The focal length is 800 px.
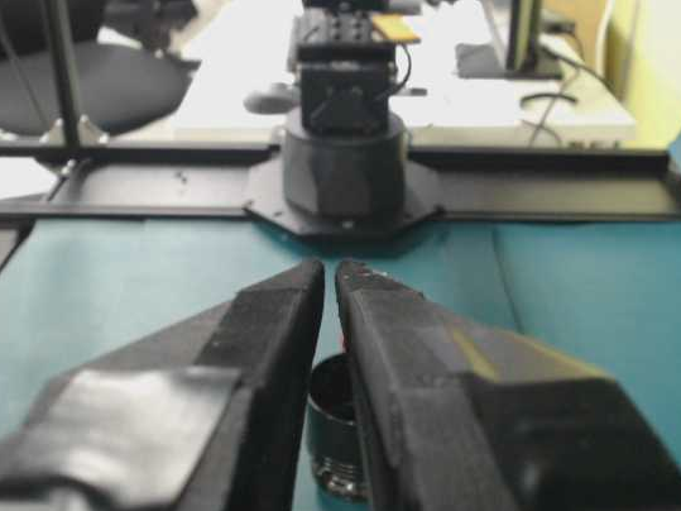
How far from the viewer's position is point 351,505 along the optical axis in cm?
48.4

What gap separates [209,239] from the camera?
0.78 meters

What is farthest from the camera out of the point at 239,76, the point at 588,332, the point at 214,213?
the point at 239,76

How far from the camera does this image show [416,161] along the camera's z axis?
0.94 meters

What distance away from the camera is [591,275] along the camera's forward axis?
73.1cm

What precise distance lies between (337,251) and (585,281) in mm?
232

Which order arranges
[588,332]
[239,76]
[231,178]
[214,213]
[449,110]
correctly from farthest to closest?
[239,76]
[449,110]
[231,178]
[214,213]
[588,332]

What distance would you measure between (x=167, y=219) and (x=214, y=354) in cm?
76.2

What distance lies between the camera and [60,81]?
927 millimetres

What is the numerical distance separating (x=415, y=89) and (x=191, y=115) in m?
0.34

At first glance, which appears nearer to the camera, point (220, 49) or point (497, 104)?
point (497, 104)

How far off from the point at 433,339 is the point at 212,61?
1322 mm

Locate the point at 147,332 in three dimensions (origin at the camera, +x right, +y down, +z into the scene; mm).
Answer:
(-156, 62, 645)

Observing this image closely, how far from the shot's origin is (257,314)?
0.09 meters

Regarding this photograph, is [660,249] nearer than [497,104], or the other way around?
[660,249]

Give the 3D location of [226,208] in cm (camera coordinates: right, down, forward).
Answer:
(-11.8, -4.9, 83.3)

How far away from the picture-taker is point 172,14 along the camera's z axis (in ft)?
8.66

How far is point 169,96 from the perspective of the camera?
1.84 metres

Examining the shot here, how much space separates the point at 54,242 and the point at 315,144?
27.1 cm

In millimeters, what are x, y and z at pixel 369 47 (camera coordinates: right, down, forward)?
(25, -181, 693)

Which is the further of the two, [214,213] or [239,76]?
[239,76]

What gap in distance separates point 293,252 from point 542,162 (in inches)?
13.96

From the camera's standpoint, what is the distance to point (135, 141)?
3.175 feet
